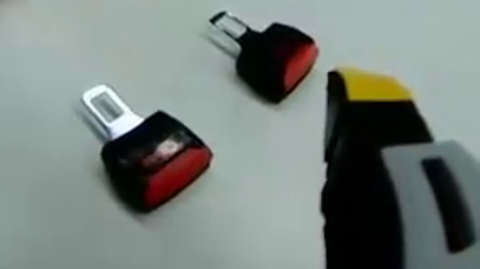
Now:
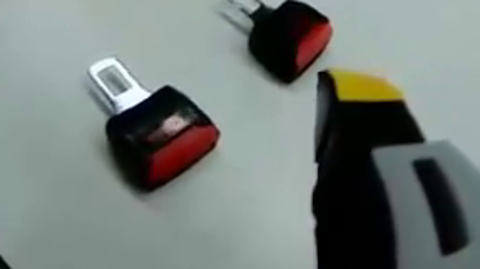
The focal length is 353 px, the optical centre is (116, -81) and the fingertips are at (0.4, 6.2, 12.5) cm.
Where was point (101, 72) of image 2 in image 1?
[93, 99]
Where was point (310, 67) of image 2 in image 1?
[297, 87]
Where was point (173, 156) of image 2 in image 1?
[168, 178]
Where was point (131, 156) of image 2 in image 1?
[127, 179]
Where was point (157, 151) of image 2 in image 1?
[152, 174]
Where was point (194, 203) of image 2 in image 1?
[190, 222]
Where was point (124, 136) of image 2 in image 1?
[119, 160]
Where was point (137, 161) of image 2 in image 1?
[134, 184]
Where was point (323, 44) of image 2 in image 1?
[309, 64]
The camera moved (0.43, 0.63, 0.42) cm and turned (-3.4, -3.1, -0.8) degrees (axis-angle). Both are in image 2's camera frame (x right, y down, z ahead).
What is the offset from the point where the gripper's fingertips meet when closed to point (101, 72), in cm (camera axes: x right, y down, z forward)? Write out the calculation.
Same point in image 1: (93, 99)
Lens distortion: too large to triangulate
Depth ≈ 20.9 cm
Right of the camera ≈ -0.9 cm
Down from the camera ≈ 9.7 cm
Offset = (right, down, depth) - fingertips = (-0.9, 9.7, 20.9) - (0.4, 6.2, 12.5) = (-1.3, 3.5, 8.4) cm
Between the fingers? no
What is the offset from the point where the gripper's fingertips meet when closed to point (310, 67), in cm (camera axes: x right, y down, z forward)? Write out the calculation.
Same point in image 1: (297, 87)
Lens distortion: too large to triangulate
Depth ≈ 20.0 cm
Right of the camera ≈ 13.3 cm
Down from the camera ≈ 10.2 cm
Offset = (right, down, depth) - fingertips = (13.3, 10.2, 20.0) - (0.4, 6.2, 12.5) = (12.9, 4.0, 7.5) cm
Between the fingers? no
